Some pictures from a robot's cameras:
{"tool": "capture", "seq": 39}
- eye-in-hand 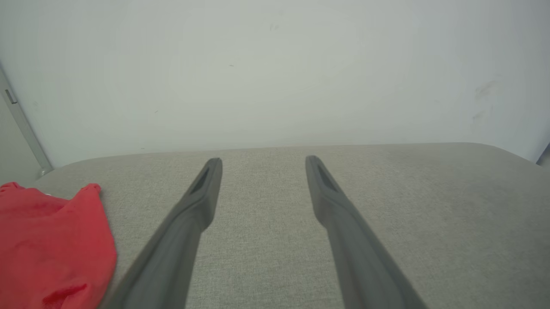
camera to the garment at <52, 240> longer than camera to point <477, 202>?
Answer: No.
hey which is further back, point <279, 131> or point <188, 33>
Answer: Point <279, 131>.
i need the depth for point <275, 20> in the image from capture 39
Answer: ~0.509 meters.
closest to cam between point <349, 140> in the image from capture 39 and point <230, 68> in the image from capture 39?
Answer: Point <230, 68> in the image from capture 39.
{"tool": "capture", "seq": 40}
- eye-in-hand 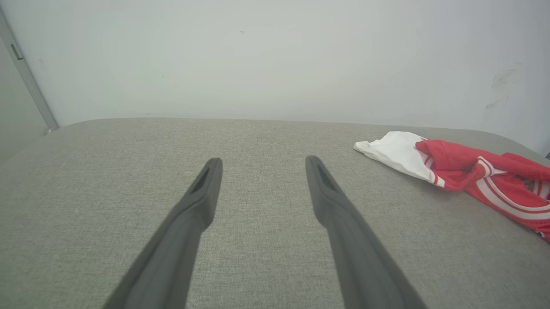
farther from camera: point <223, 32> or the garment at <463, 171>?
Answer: Point <223, 32>.
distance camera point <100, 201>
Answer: ~0.241 meters.
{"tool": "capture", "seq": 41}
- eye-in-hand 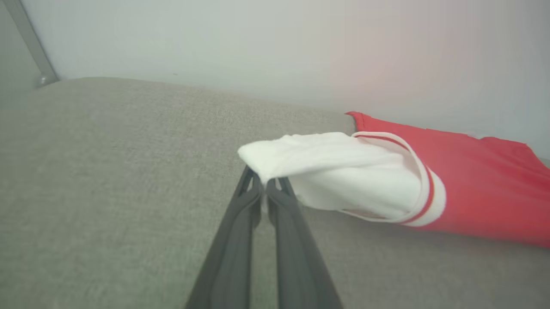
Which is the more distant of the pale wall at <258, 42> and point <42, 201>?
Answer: The pale wall at <258, 42>.
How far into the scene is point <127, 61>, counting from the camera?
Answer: ~0.461 meters.
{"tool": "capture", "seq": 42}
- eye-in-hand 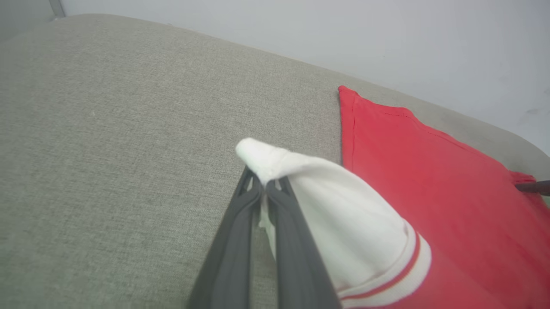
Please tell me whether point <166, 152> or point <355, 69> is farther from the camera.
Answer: Point <355, 69>.
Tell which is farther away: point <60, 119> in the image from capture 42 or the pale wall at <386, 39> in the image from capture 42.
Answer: The pale wall at <386, 39> in the image from capture 42.
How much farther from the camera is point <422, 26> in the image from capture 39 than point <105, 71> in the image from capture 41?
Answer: 0.078 meters.
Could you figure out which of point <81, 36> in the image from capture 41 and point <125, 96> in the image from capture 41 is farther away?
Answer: Point <81, 36> in the image from capture 41.
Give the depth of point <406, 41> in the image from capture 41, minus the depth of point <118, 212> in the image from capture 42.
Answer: 0.239 meters.
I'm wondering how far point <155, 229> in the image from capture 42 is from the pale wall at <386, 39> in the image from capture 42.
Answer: ~0.609 meters.
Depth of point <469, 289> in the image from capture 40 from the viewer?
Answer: ~0.193 meters.
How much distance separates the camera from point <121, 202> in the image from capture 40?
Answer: ~0.242 meters.
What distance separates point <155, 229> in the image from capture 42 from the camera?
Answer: ~0.147 meters.
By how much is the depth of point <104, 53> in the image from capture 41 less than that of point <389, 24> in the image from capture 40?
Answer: 0.078 meters.
